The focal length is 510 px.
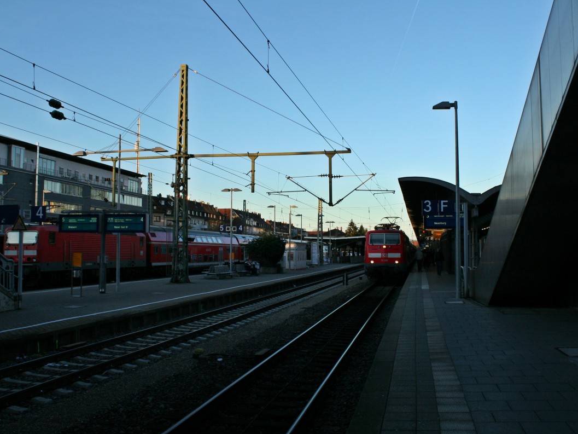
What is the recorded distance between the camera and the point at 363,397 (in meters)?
6.01

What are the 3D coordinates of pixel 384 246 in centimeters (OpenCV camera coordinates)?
(524, 162, 2794)

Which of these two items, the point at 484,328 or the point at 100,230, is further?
the point at 100,230

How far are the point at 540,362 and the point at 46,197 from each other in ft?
175

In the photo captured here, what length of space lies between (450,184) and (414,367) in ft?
48.9

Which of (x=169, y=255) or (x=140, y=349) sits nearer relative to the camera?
(x=140, y=349)

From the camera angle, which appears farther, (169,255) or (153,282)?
(169,255)

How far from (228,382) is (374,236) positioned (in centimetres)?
2179

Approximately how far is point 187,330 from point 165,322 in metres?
2.19

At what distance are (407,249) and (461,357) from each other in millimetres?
25790

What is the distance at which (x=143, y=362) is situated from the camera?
28.3 ft

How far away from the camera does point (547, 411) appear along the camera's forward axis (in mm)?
5033

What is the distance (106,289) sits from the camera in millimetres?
20688

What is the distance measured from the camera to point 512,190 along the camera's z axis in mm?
10906

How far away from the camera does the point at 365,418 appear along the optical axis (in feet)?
17.0

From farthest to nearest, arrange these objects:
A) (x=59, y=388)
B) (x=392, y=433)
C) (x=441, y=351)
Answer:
(x=441, y=351) > (x=59, y=388) > (x=392, y=433)

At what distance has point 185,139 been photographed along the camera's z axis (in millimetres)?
23095

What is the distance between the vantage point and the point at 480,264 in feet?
49.8

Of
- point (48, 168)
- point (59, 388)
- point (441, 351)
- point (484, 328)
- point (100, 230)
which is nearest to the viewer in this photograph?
point (59, 388)

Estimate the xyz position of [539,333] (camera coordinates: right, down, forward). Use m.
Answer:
(4.64, 2.15, 9.39)

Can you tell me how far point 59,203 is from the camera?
53.9 m

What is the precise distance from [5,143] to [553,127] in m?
51.0

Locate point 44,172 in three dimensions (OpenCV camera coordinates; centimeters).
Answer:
(-2456, -444, 5214)
